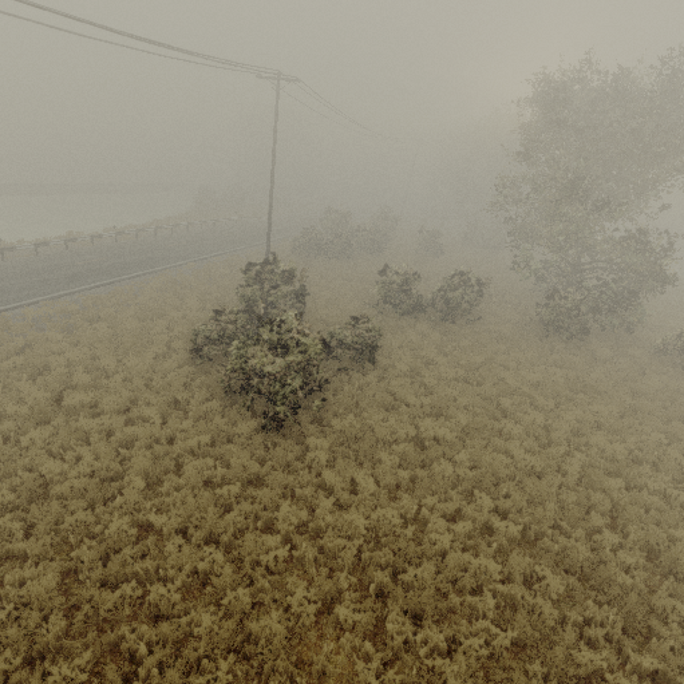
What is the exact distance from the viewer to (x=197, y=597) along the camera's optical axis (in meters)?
8.29

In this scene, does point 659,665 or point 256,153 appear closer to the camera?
point 659,665

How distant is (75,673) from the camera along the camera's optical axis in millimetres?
6790

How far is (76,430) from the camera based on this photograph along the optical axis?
40.1 ft

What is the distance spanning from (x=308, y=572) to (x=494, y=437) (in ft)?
24.4

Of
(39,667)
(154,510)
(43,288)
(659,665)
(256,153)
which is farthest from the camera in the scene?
(256,153)

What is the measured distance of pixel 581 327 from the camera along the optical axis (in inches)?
831

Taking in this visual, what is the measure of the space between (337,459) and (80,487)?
5.63 meters

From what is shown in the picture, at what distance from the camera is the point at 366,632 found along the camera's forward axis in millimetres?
7873

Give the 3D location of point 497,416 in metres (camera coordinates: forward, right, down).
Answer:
(14.41, 5.29, 2.50)

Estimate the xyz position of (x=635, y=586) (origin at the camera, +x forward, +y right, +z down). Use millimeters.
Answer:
(8763, 6022, 4995)

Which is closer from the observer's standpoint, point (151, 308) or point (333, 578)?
point (333, 578)

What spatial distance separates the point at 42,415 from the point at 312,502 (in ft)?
26.3

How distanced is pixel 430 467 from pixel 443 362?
7.35 m

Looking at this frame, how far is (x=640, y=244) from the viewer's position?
815 inches

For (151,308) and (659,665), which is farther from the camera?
(151,308)

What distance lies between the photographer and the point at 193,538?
9061 millimetres

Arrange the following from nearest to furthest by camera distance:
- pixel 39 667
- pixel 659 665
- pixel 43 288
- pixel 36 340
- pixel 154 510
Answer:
pixel 39 667 → pixel 659 665 → pixel 154 510 → pixel 36 340 → pixel 43 288

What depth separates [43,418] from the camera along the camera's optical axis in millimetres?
12529

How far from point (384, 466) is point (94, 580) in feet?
21.1

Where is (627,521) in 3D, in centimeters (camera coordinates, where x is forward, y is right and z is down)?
(1030, 694, 433)

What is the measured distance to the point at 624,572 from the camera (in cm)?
930
